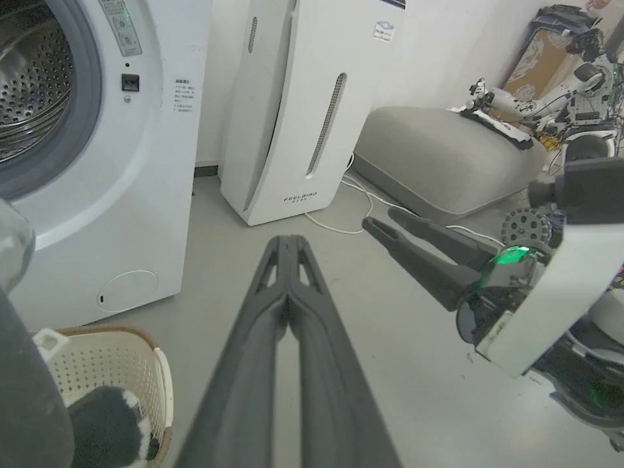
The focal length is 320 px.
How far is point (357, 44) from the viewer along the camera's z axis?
78.3cm

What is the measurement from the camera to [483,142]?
4.297 feet

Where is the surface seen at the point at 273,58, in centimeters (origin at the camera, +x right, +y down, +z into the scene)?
(-9.1, -41.5, 72.6)

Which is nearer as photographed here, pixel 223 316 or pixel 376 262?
pixel 223 316

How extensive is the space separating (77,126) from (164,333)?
1.441 feet

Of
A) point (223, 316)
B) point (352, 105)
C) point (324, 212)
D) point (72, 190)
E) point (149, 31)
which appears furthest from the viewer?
point (324, 212)

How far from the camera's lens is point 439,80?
156.0 cm

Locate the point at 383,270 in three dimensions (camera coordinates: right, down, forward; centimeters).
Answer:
(22.7, 11.9, 104.0)

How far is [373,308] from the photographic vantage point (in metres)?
0.90

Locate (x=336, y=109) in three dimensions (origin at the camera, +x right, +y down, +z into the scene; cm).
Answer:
(6.6, -35.0, 88.3)

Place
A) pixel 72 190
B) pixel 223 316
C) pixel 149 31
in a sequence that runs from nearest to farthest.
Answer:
pixel 149 31
pixel 72 190
pixel 223 316

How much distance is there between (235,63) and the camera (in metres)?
0.98

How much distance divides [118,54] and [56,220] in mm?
258

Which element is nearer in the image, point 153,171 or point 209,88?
point 153,171

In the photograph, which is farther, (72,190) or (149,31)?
(72,190)

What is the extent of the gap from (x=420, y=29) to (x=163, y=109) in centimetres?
125.7

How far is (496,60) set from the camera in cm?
170.9

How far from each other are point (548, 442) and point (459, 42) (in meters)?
1.56

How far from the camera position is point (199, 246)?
88.2cm

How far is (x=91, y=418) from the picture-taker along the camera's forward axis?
1.279 feet

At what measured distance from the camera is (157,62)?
396mm

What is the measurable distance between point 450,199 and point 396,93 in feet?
1.89

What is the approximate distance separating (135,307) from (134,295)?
0.143ft
